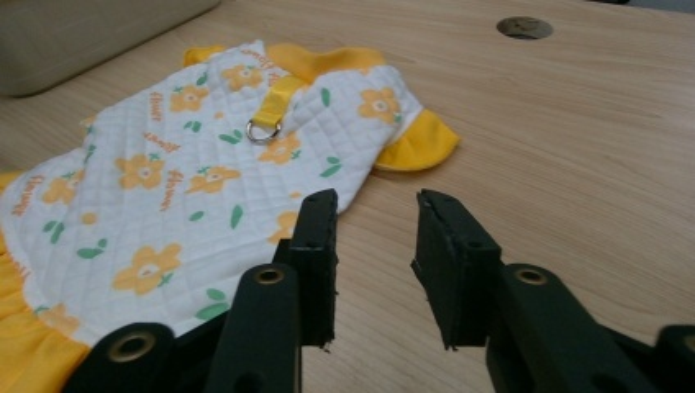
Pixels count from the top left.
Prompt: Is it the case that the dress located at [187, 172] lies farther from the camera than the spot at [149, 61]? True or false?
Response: False

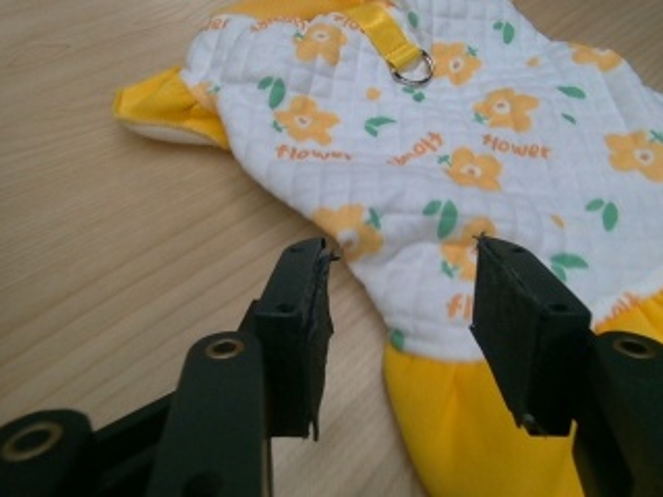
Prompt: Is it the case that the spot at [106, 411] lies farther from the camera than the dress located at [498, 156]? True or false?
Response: False

